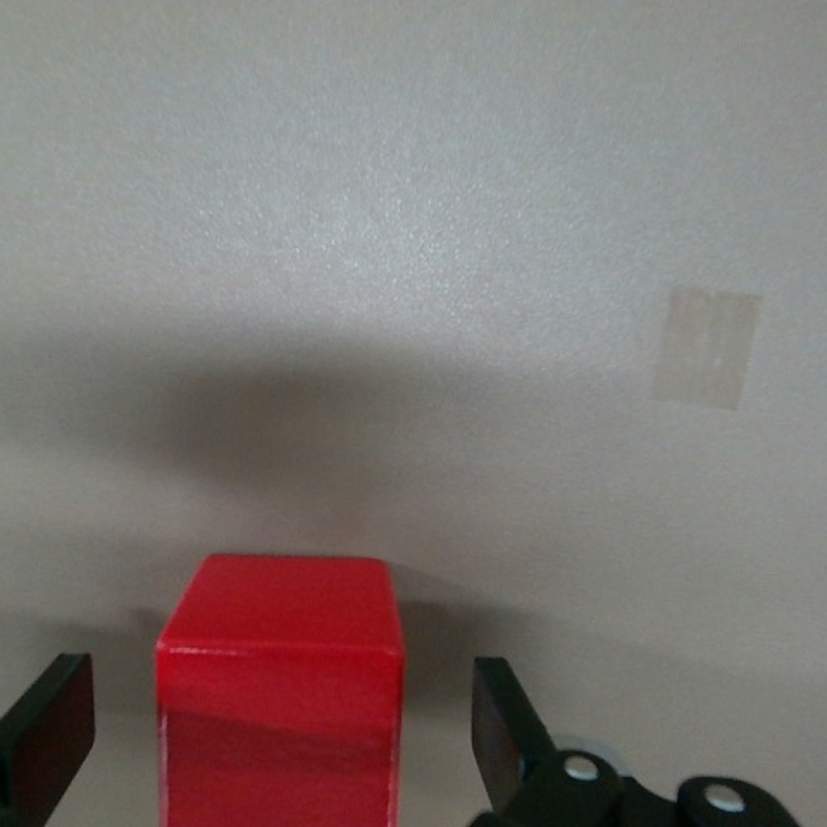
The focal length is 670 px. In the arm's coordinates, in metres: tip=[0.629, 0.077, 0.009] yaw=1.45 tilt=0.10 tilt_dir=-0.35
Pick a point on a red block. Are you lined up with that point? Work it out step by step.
Red block: at (279, 650)
Going straight down, the gripper lands at: (283, 673)
Gap right in the picture: about 0.002 m
Gap up in the picture: about 0.023 m
Picture right, in the arm's axes = (cos(yaw), sin(yaw)) = (cos(1.45), sin(1.45)) = (0.121, 0.993)
Picture up, in the arm's axes = (-sin(yaw), cos(yaw)) = (-0.993, 0.121)
Move = gap right * picture right + gap up * picture up = 0.002 * (0.121, 0.993) + 0.023 * (-0.993, 0.121) = (-0.023, 0.005) m
New position = tip + move = (0.629, 0.077) + (-0.023, 0.005) = (0.606, 0.082) m
Length of the move = sqrt((-0.023)^2 + 0.005^2) = 0.024 m
Lined up (within 0.02 m)? 0.024 >= 0.02, so no
